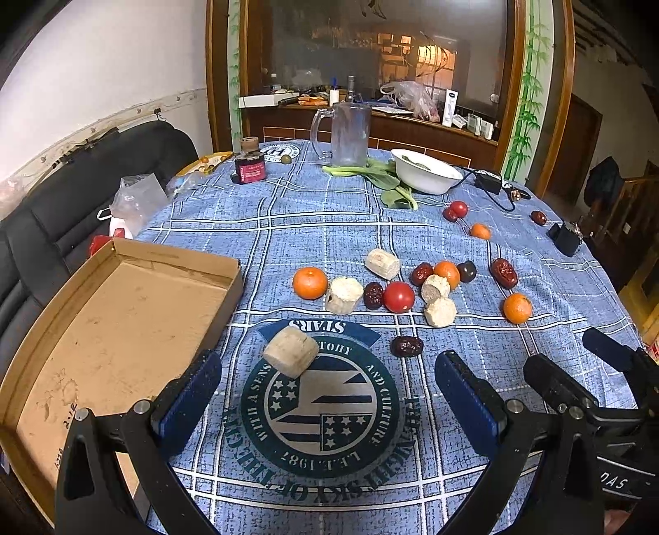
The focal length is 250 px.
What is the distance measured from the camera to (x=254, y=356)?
19.6cm

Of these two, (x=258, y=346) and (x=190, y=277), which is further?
(x=190, y=277)

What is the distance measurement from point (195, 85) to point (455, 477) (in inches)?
75.52

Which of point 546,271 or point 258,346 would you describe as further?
point 546,271

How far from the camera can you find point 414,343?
194mm

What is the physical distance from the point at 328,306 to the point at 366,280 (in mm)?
60

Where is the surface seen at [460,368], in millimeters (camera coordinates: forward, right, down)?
(87, 52, 37)

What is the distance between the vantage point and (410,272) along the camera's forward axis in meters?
0.283

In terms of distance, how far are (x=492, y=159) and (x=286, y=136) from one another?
3.081ft

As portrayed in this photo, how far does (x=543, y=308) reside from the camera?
9.33 inches

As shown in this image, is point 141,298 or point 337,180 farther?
point 337,180

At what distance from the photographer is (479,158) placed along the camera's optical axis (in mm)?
833

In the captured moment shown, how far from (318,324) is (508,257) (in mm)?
275

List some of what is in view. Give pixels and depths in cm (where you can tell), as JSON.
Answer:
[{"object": "open cardboard box", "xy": [115, 325], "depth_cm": 18.5}, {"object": "white bowl", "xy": [426, 176], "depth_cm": 40.0}, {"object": "red tomato", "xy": [398, 296], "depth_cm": 22.5}, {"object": "black sofa", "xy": [62, 198]}, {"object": "small red jar", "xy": [250, 167], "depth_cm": 41.9}, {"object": "glass mug", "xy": [344, 134]}]

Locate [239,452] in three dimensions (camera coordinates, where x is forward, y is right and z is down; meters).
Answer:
(0.137, -0.062, 0.122)

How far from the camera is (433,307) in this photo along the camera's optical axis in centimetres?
21.6

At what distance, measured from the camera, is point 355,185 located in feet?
1.478

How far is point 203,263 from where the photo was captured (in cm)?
24.1
